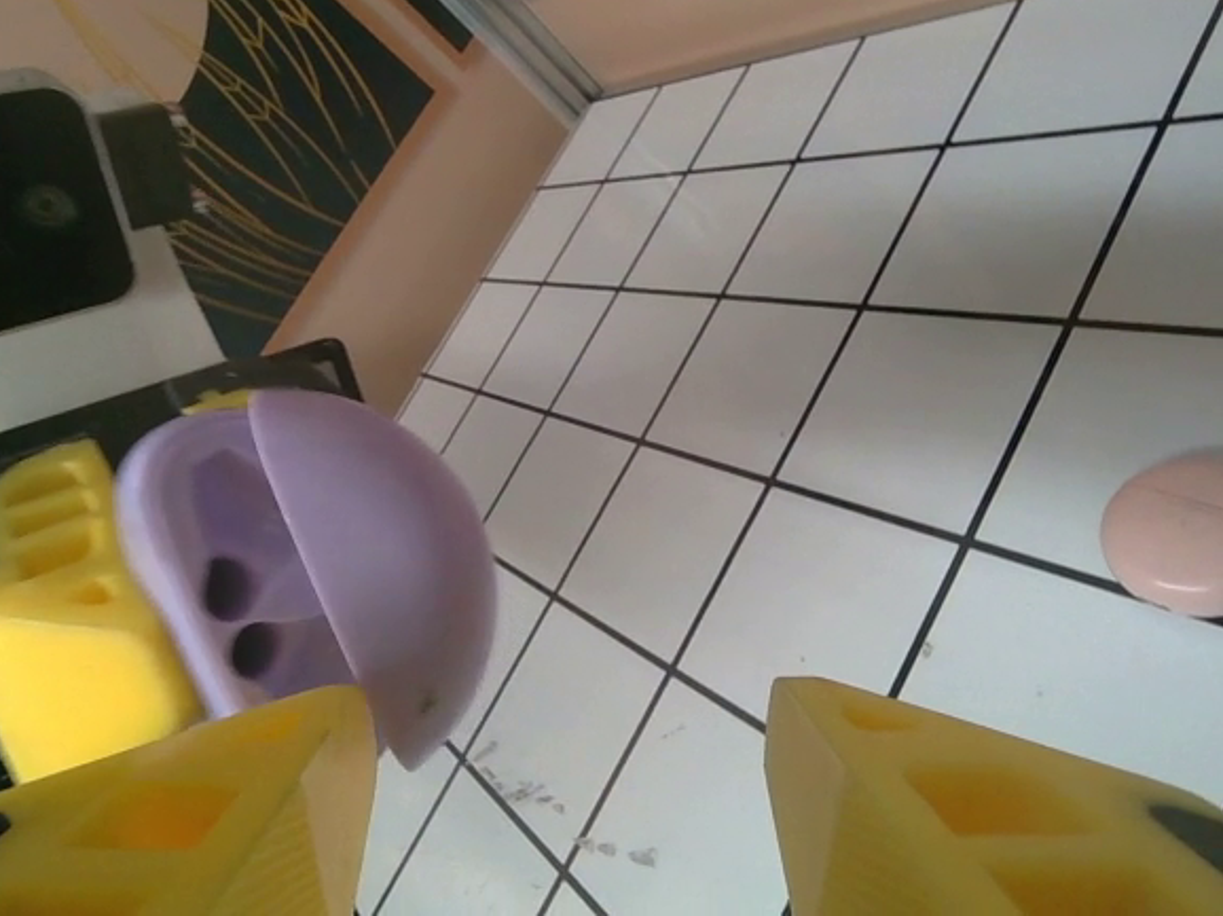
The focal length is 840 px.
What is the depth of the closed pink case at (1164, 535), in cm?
26.7
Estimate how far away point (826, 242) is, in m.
0.457
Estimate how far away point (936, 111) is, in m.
0.449
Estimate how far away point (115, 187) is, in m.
0.156
